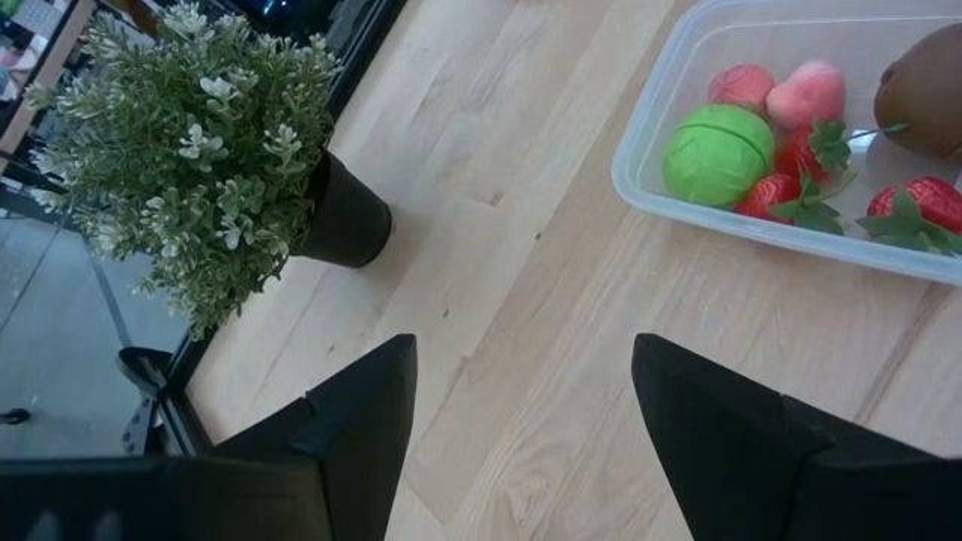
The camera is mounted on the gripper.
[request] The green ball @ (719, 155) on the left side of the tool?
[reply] Nope.
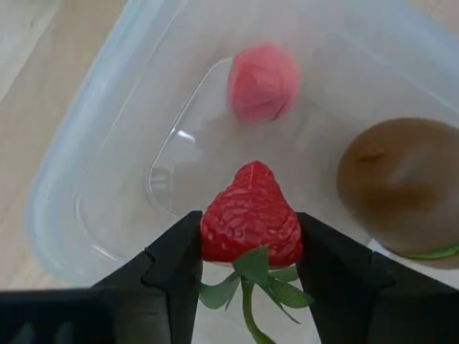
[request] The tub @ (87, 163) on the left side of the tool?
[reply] Yep.
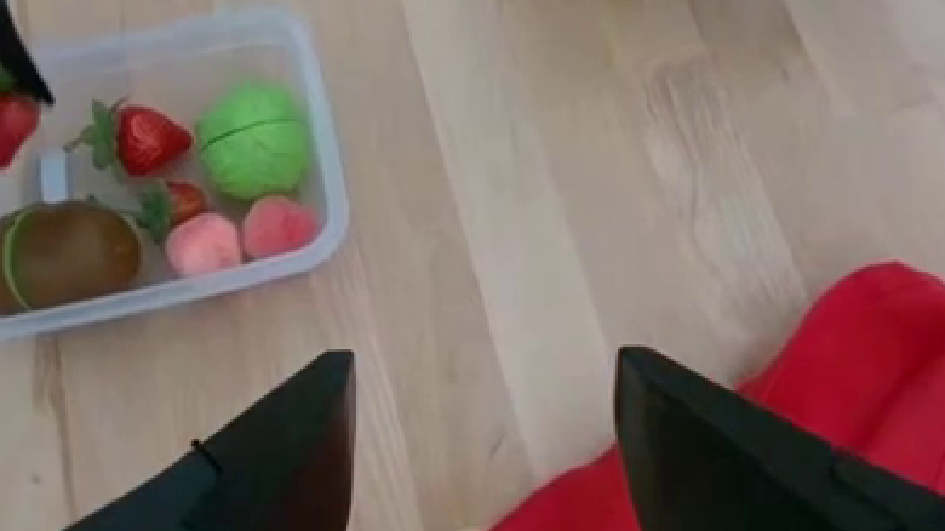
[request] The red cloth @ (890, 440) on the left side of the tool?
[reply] Nope.
